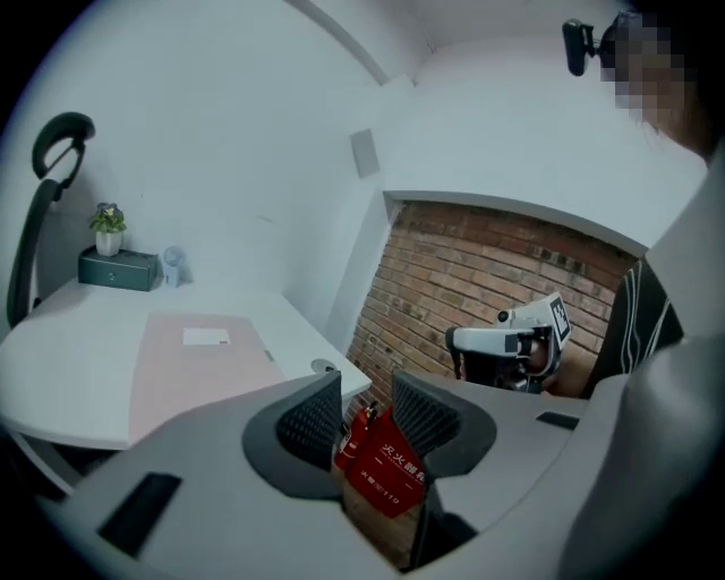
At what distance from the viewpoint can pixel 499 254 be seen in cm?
55.5

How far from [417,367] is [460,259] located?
501mm

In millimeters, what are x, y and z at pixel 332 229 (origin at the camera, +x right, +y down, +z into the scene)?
(-155, -298, 836)

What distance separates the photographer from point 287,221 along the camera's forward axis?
66.8 cm

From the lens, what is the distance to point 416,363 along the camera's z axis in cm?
70.6

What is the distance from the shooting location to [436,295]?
699mm

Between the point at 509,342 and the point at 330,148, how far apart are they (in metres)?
0.93

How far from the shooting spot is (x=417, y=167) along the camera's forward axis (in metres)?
0.67

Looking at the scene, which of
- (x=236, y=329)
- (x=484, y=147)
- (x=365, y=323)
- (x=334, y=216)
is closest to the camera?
(x=236, y=329)

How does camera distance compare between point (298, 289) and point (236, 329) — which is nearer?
point (236, 329)

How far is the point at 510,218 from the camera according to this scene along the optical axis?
20.88 inches

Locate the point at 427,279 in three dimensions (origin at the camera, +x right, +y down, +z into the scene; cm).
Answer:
(28.9, -3.9, 73.5)

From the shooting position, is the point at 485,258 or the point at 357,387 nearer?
the point at 357,387

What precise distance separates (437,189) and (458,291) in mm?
424

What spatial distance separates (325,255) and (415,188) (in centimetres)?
53.3

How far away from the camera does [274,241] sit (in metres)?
0.66

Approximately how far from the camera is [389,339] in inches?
31.87
